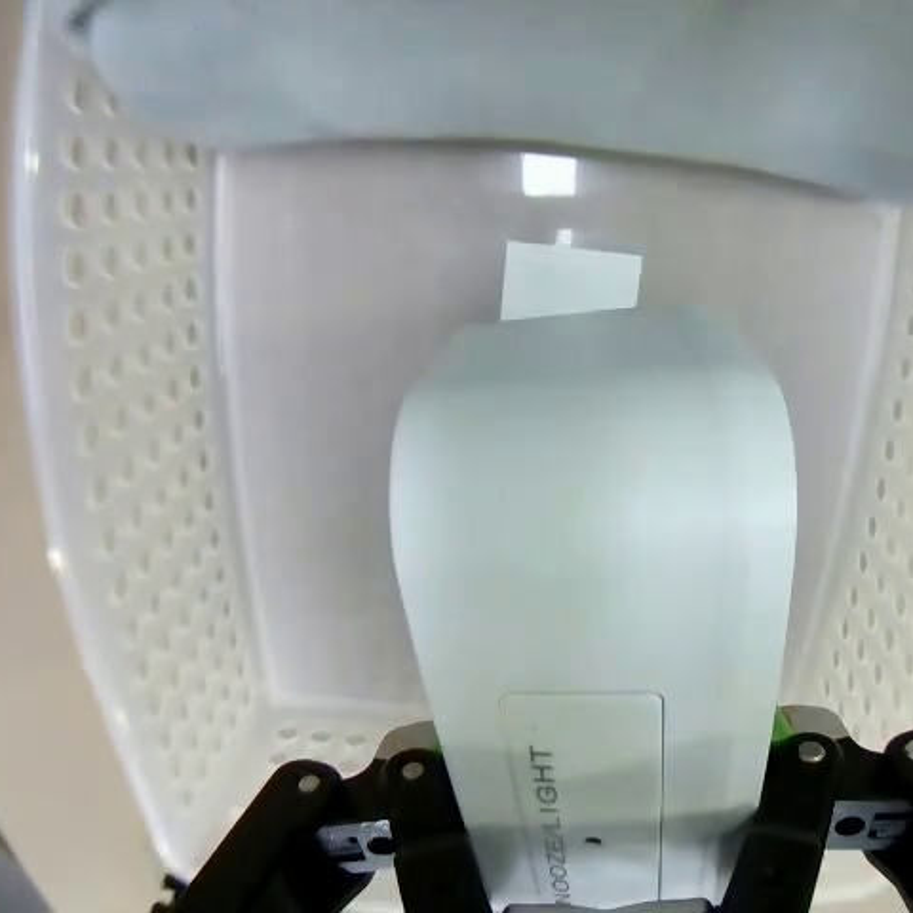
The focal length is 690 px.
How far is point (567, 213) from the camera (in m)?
0.17
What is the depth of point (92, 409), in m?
0.12
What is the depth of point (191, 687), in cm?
16.7
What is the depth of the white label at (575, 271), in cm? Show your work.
True span ≈ 3.6 cm
Edges: (503, 279), (641, 265)
Span in pixels = √((641 − 503)² + (279 − 265)²) = 139 px
Distance from the camera = focal length × true span ÷ span in pixels = 690 × 3.6 ÷ 139 = 17.9 cm
